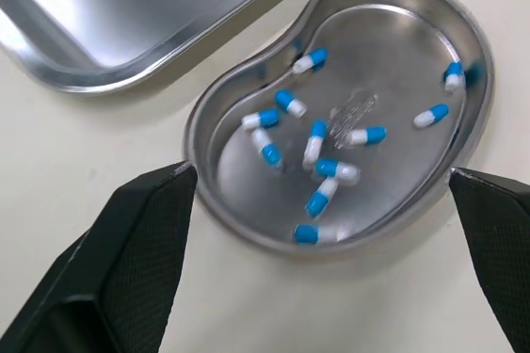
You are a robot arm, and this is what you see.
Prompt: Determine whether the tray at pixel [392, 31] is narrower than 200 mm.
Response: Yes

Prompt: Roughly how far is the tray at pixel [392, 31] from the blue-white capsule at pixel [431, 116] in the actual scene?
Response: The distance is about 63 mm.

